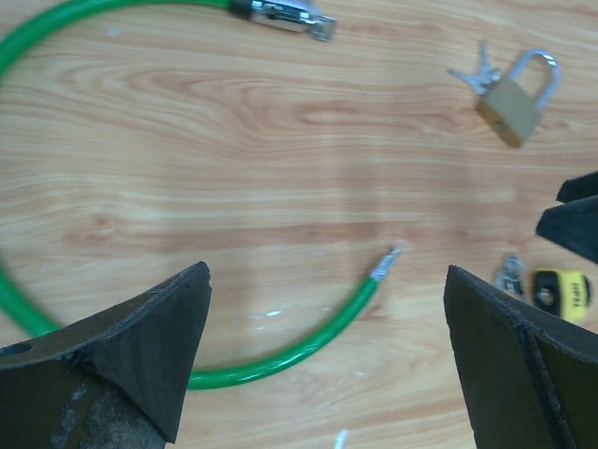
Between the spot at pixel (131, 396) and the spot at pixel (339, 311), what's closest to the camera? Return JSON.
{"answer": "spot at pixel (131, 396)"}
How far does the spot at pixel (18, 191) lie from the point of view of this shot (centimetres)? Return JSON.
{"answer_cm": 25.1}
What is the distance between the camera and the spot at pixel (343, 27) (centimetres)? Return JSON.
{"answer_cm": 33.6}
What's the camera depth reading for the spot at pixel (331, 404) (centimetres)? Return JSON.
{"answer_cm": 28.2}
